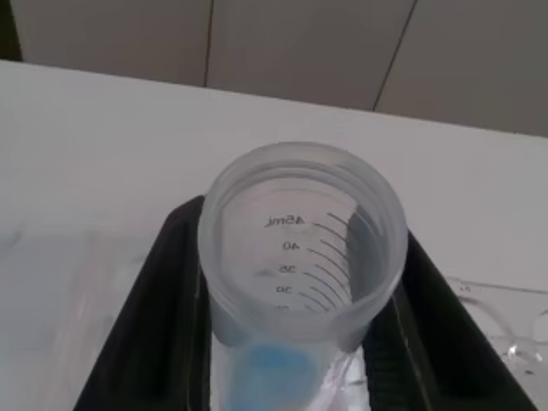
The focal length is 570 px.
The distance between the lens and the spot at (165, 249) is 10.1 cm.
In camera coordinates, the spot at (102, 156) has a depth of 31.4 cm.
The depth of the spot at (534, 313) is 29.4 cm.
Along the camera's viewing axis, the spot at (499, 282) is 30.3 cm out.
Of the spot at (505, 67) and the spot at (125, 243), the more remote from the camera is the spot at (505, 67).
